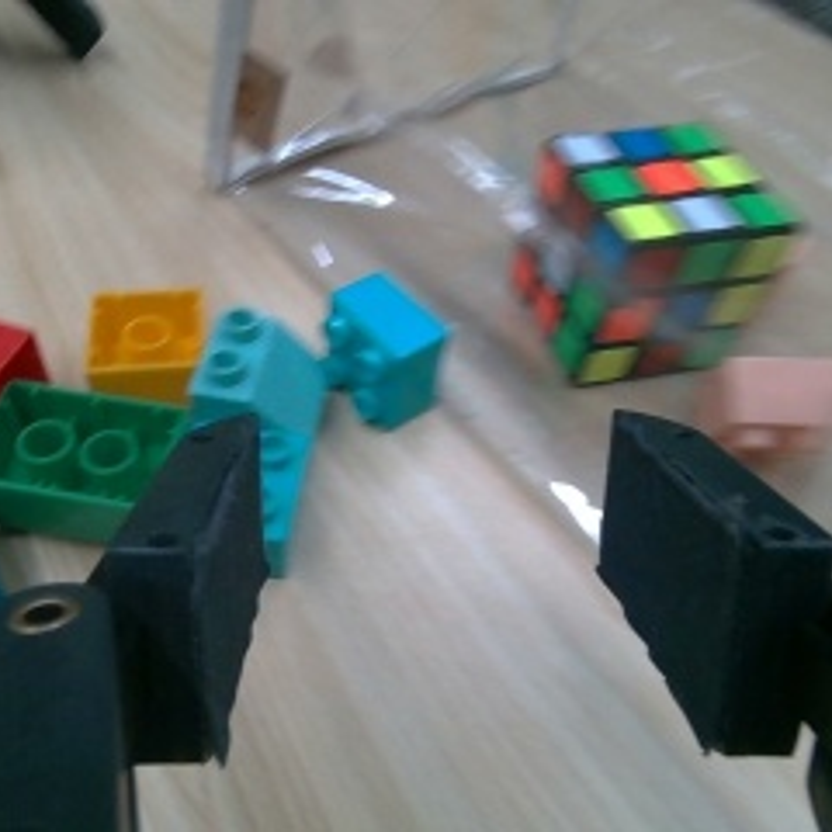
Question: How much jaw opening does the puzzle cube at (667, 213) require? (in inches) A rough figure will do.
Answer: Roughly 3 inches

